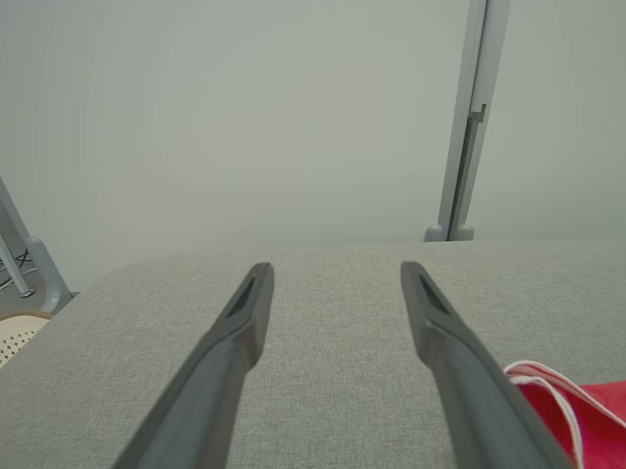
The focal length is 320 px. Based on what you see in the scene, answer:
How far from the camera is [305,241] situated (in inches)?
30.85

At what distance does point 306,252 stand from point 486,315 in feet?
0.748

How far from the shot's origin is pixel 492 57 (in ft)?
1.896

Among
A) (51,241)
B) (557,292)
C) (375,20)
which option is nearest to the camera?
(557,292)

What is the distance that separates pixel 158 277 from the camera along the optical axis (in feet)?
1.307

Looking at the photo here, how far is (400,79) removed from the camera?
610mm

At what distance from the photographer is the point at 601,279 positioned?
1.010 feet

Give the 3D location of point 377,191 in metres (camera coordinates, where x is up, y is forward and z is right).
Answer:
(0.099, 0.715, 0.149)

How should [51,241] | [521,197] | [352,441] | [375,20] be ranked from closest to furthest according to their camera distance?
[352,441]
[375,20]
[521,197]
[51,241]

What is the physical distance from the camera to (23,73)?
645 mm

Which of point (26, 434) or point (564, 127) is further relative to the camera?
point (564, 127)

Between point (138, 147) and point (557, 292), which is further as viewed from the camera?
point (138, 147)

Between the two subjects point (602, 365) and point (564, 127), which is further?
point (564, 127)

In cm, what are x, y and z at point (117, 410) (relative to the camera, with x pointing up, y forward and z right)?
(-12.6, 23.1, -14.0)

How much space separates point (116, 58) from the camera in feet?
2.055

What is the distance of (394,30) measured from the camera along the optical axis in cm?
57.5

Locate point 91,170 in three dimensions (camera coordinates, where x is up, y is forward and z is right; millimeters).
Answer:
(139, 732, -478)

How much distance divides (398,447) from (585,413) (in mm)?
111

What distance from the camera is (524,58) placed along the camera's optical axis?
571 mm

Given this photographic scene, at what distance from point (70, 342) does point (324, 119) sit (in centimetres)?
54.2

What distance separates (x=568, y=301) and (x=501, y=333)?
0.093 metres

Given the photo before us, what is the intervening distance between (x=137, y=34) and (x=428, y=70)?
0.538 meters

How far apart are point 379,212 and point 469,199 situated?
0.692ft
